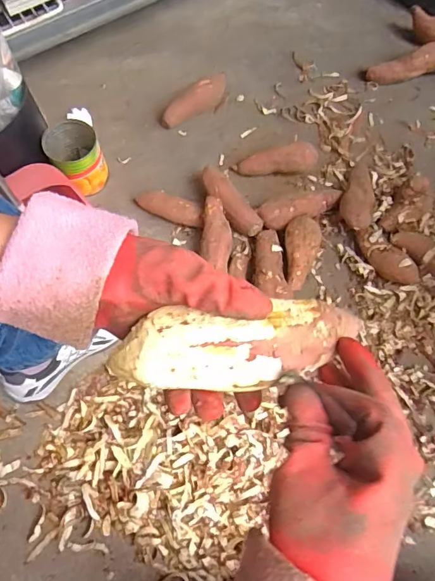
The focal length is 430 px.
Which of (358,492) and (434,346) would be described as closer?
(358,492)

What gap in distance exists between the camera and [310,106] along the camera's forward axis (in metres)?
0.98

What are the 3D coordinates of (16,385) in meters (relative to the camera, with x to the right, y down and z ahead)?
(-0.313, 0.148, 0.673)

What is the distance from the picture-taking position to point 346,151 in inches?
37.19

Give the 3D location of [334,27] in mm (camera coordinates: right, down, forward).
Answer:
(286, -644, 1062)

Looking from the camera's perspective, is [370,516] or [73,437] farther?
[73,437]

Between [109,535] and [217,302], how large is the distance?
588 millimetres

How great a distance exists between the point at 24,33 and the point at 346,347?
2.967 ft

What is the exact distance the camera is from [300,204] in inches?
32.60

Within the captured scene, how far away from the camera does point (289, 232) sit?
0.81m

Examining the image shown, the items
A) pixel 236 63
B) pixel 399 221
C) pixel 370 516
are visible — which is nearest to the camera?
pixel 370 516

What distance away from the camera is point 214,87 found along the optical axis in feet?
3.07

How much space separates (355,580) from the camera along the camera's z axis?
0.727ft

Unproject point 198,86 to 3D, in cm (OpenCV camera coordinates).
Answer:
(-4.1, -43.4, 92.0)

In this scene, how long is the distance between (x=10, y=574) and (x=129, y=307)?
63.8 cm

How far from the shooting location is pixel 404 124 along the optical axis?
0.96 metres

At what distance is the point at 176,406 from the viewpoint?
297mm

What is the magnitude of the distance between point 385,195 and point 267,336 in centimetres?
72.2

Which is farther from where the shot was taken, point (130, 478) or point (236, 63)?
point (236, 63)

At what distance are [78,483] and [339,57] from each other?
107.1 cm

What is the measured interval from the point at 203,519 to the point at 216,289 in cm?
54.6

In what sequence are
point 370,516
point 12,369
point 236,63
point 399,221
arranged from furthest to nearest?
point 236,63 → point 399,221 → point 12,369 → point 370,516

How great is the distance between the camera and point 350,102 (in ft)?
3.23
